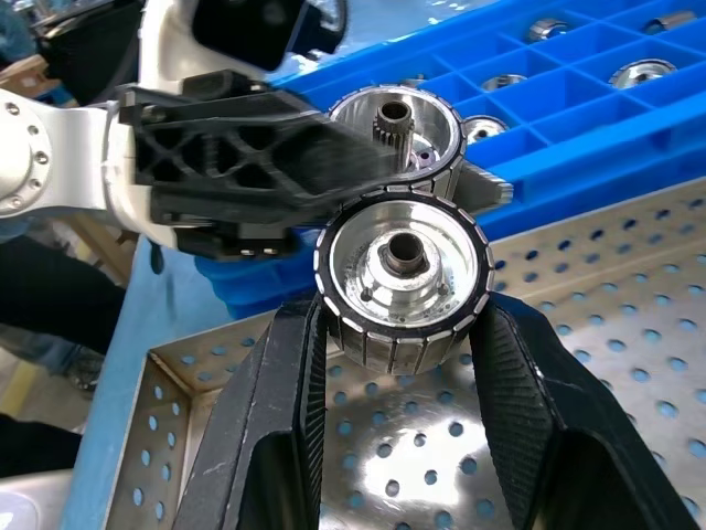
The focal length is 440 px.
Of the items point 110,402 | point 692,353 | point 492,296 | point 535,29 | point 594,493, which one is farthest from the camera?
point 535,29

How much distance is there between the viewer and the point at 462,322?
0.083 meters

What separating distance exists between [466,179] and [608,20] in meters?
0.255

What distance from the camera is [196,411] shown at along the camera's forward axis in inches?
8.06

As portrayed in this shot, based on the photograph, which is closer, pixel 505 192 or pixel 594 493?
pixel 594 493

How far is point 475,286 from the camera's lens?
0.087m

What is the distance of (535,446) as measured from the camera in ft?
0.206

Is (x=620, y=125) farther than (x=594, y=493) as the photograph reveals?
Yes

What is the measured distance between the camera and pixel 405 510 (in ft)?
0.516

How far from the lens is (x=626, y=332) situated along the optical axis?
7.05 inches

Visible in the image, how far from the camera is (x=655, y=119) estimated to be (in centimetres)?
18.2

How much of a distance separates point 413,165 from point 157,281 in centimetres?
22.1

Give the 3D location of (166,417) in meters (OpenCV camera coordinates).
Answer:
(-0.079, 0.067, 0.188)

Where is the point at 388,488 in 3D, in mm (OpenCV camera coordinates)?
(16, 86, 166)

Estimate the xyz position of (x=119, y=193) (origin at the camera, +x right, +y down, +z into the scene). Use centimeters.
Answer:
(-8.7, -2.7, 16.4)

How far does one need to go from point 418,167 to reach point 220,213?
0.167 feet

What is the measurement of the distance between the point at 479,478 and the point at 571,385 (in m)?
0.113

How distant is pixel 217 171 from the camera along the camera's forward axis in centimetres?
9.7

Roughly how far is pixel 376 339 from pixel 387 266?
0.050 feet

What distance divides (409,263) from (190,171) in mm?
53

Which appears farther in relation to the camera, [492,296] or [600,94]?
[600,94]

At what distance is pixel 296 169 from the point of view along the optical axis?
0.327ft

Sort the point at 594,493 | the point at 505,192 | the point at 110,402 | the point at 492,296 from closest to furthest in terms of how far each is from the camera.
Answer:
1. the point at 594,493
2. the point at 492,296
3. the point at 505,192
4. the point at 110,402
